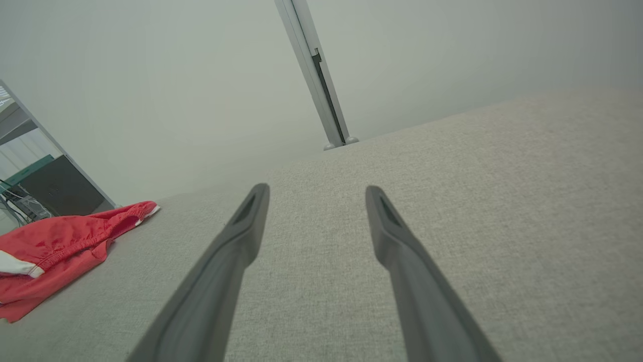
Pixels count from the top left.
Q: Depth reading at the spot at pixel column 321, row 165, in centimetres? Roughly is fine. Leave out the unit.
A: 39
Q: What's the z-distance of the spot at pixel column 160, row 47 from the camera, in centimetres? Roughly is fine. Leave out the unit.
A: 64
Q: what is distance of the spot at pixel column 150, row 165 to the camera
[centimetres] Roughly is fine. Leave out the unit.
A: 87
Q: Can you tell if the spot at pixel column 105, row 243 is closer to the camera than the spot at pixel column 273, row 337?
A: no
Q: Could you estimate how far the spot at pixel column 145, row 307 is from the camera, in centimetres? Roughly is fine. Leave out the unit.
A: 26
